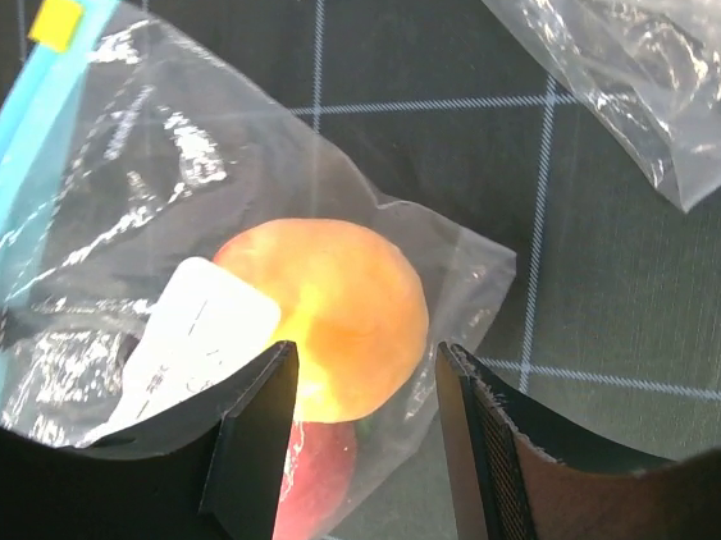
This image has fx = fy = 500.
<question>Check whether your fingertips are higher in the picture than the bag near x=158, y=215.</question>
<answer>no</answer>
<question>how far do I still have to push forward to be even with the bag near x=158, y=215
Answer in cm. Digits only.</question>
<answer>13.3</answer>
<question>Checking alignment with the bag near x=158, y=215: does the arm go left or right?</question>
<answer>left</answer>
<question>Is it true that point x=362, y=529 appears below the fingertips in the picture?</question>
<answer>yes</answer>
